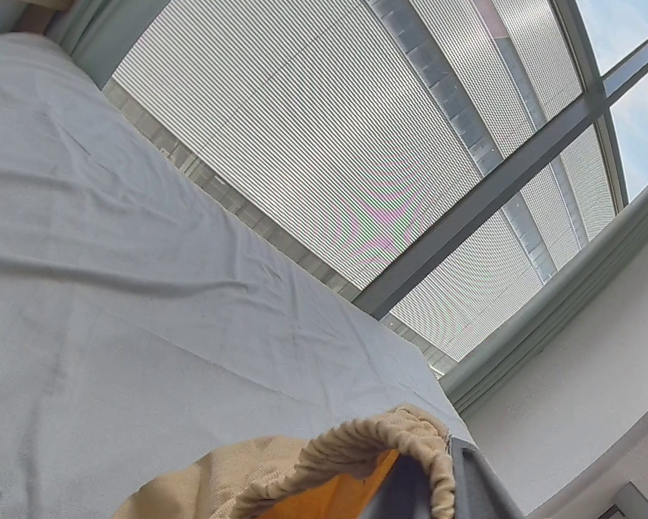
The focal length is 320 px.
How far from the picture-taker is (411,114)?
1210 millimetres

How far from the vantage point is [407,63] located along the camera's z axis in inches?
43.71

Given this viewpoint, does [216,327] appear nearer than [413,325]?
Yes

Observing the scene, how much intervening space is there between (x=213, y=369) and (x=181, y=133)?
887mm

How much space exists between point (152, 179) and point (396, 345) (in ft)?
3.574

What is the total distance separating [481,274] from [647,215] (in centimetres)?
128.2

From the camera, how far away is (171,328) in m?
0.528

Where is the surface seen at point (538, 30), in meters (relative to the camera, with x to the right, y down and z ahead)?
(0.881, -1.079, 1.070)

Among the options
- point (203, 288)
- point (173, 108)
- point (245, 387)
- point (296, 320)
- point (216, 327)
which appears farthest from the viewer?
point (173, 108)

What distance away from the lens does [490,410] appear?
5.783ft

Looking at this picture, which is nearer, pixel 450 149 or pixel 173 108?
pixel 173 108

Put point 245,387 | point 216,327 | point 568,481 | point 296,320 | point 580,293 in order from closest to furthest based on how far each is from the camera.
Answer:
point 245,387
point 216,327
point 296,320
point 568,481
point 580,293

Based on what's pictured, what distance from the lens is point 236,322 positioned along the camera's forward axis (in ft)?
2.225

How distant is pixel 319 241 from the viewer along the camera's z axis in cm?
140.3

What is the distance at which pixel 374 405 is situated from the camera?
0.808 m

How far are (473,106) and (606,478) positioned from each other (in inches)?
102.24

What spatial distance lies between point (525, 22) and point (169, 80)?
1.427 meters

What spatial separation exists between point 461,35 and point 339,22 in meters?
0.493

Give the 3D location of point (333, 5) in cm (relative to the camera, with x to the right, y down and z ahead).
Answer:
(-2.6, -87.0, 98.3)

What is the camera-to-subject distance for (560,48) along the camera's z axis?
1112mm

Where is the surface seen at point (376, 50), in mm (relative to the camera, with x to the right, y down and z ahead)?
(145, -766, 1074)

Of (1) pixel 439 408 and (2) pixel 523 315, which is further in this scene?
(2) pixel 523 315

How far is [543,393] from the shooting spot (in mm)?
1564
